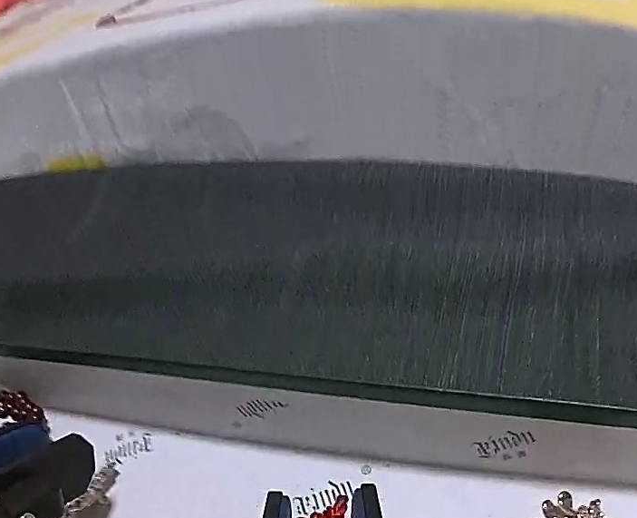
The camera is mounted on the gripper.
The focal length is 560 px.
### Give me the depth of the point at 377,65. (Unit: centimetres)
31.7 cm.

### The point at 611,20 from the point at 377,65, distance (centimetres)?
14.1 cm.

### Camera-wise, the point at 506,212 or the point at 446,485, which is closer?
The point at 446,485.

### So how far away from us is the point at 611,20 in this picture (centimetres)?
26.8 cm.

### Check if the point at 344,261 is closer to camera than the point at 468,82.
Yes.

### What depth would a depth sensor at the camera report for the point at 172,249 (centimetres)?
28.5 cm.

